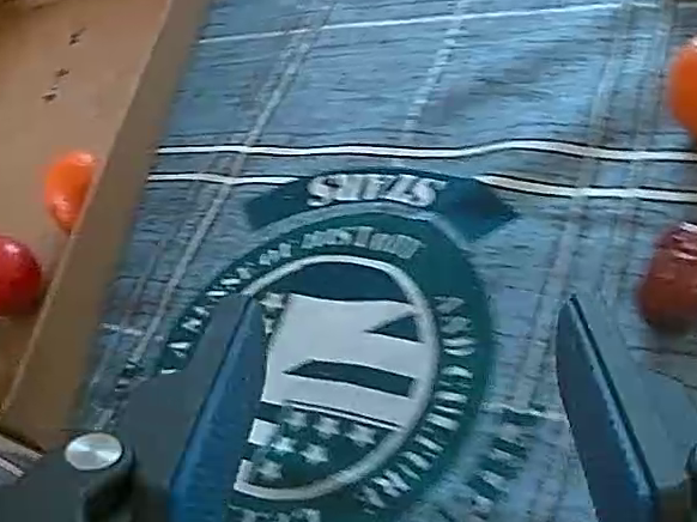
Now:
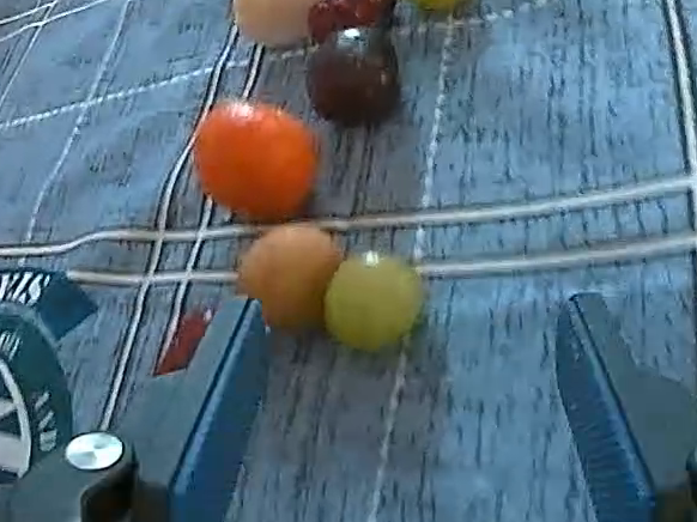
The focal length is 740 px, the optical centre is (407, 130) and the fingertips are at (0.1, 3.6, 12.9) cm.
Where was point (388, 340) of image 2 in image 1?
out of view
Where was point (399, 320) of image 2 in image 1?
out of view
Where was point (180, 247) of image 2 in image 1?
[615, 166]
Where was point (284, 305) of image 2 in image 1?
out of view
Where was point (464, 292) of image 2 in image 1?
out of view
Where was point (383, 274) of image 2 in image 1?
out of view
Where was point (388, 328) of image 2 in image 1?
out of view
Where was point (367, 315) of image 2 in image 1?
out of view
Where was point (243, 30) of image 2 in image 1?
out of view
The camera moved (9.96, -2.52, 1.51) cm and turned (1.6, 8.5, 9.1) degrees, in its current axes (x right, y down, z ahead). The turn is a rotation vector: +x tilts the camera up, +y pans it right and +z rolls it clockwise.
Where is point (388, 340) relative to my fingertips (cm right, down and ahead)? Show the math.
In image 1: out of view, so can't triangulate
Depth by eye ~ 15.8 cm
Right of the camera = (x - centre x) * depth / focal length = (388 - 407) * 15.8 / 740 = -0.4 cm
Down from the camera = (y - centre y) * depth / focal length = (340 - 130) * 15.8 / 740 = 4.5 cm
Offset = (right, down, depth) - fingertips = (-0.4, 4.5, 15.8) - (0.1, 3.6, 12.9) = (-0.5, 0.9, 2.9) cm
Is that point where the fingertips would close? no
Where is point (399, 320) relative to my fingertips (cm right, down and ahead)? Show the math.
In image 1: out of view, so can't triangulate
Depth by eye ~ 15.7 cm
Right of the camera = (x - centre x) * depth / focal length = (399 - 407) * 15.7 / 740 = -0.2 cm
Down from the camera = (y - centre y) * depth / focal length = (320 - 130) * 15.7 / 740 = 4.0 cm
Offset = (right, down, depth) - fingertips = (-0.2, 4.0, 15.7) - (0.1, 3.6, 12.9) = (-0.3, 0.4, 2.8) cm
Is that point where the fingertips would close? no
